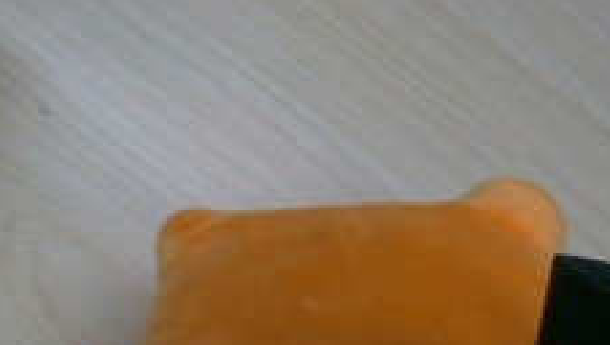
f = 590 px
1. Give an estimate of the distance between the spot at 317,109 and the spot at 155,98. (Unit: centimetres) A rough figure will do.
7
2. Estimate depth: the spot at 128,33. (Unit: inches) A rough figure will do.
10
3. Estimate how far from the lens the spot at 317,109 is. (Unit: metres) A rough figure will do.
0.27
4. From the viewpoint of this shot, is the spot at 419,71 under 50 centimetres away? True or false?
true
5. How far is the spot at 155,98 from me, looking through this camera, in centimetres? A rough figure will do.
24
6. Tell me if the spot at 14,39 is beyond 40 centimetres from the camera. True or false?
false
